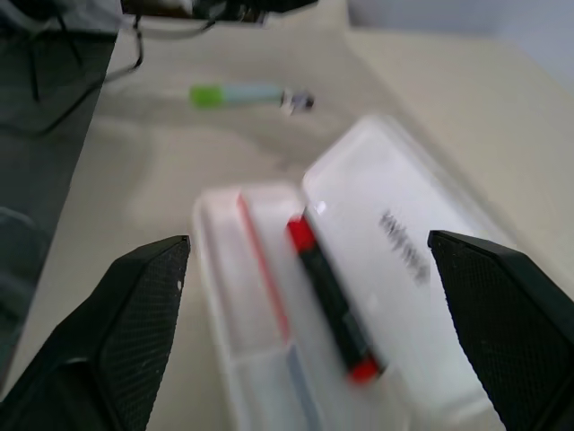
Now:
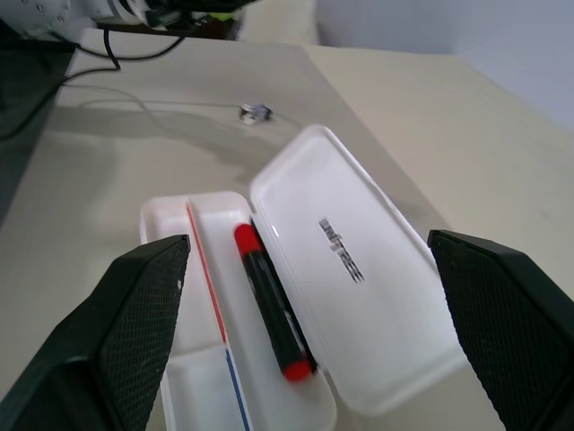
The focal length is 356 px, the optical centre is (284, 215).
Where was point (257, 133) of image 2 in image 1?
[298, 122]
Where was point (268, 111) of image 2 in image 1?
[310, 100]
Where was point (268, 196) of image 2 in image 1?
[321, 188]
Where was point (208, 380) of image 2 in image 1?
[274, 379]
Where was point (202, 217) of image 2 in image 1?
[255, 210]
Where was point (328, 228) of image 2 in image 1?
[393, 221]
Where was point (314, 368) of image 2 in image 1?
[381, 371]
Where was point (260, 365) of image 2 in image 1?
[325, 364]
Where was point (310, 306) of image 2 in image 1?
[372, 304]
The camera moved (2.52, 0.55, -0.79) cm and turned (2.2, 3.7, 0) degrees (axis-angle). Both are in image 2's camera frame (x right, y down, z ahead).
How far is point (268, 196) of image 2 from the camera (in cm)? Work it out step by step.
Match in image 1: (321, 188)
Lens distortion: small
Without the rotation = (321, 188) rotated by (-2.2, -3.7, 0) degrees = (298, 202)
Shift in x = 298 - 268 = 30 px
Pixels from centre = 298 - 284 = 14 px
Depth = (focal length × move right - pixels from centre × move ahead) / shift = (356 × 2.52 - 14 × (-0.79)) / 30 = (897.12 - (-11.06)) / 30 = 908.18 / 30 = 30.3 cm
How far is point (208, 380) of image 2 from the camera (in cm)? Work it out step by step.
Match in image 1: (274, 379)
Lens distortion: small
Without the rotation = (274, 379) rotated by (-2.2, -3.7, 0) degrees = (251, 397)
Shift in x = 251 - 208 = 43 px
Pixels from centre = 251 - 284 = -33 px
Depth = (focal length × move right - pixels from centre × move ahead) / shift = (356 × 2.52 - (-33) × (-0.79)) / 43 = (897.12 - 26.07) / 43 = 871.05 / 43 = 20.3 cm
